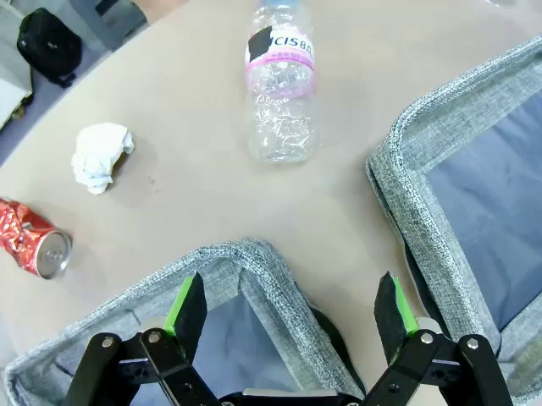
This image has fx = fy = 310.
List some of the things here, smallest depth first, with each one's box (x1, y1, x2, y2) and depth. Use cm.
1. gray fabric storage bin: [4, 239, 363, 406], 15.8 cm
2. clear plastic bottle: [246, 0, 319, 162], 20.2 cm
3. gray fabric storage bin: [367, 36, 542, 404], 21.7 cm
4. crushed red soda can: [0, 198, 71, 279], 22.3 cm
5. crumpled white paper: [71, 123, 135, 195], 23.7 cm
6. black backpack: [17, 8, 82, 88], 110.3 cm

